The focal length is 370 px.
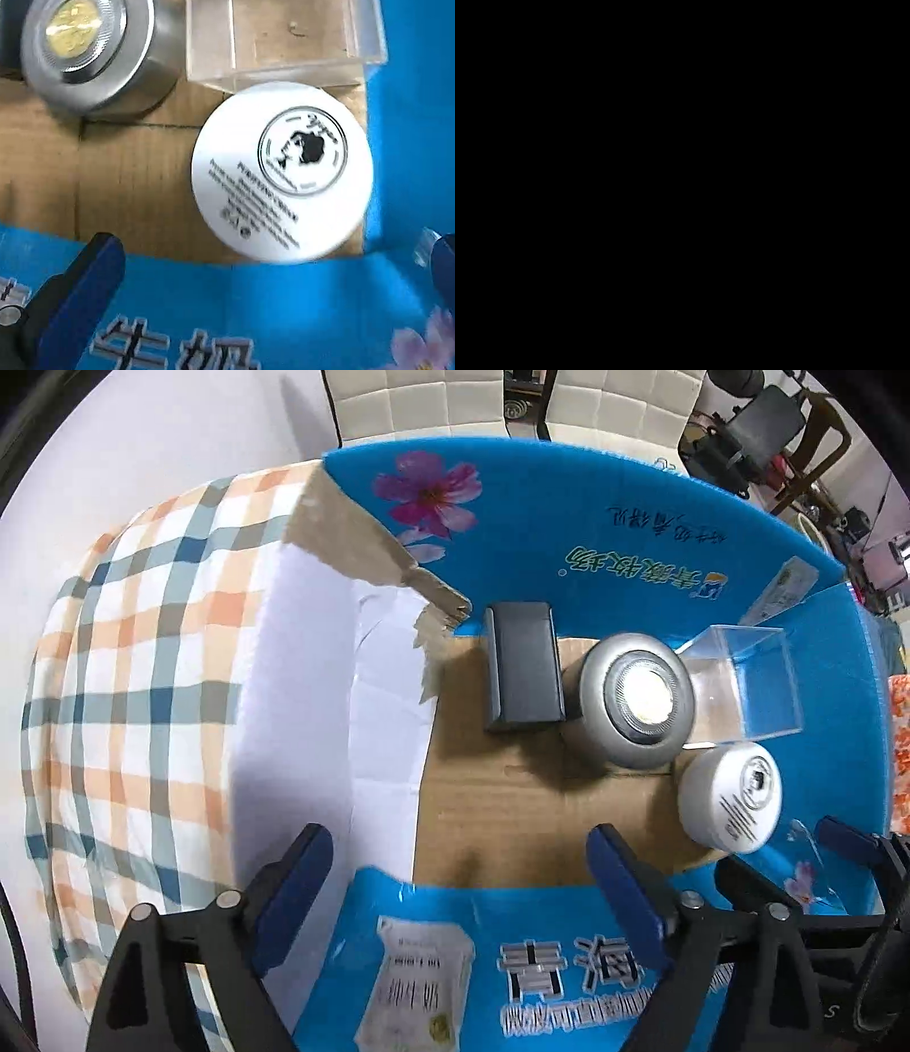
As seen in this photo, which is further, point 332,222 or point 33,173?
point 33,173

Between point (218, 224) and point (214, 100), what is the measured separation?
0.061 m

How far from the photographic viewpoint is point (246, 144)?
0.149m

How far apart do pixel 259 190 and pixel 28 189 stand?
0.146 meters

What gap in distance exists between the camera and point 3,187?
0.686ft

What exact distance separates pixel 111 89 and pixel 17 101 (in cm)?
9.6

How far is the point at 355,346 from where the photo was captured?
13.9 cm

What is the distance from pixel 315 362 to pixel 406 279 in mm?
54

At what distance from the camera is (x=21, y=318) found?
0.073 metres

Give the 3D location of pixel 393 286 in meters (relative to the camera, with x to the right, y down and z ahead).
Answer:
(0.072, 0.048, 0.150)

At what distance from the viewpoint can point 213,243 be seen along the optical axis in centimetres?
18.9

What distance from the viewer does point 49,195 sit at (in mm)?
202

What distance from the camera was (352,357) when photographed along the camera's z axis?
0.135 m

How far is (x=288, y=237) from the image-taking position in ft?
0.496

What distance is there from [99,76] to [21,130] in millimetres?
90

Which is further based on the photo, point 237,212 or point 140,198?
point 140,198

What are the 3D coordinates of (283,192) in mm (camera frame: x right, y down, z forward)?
(23, 3, 149)

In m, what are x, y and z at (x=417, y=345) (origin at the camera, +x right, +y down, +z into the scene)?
(0.074, 0.069, 0.127)

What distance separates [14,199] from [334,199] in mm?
190

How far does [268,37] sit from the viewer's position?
0.162 metres

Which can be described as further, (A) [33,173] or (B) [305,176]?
(A) [33,173]
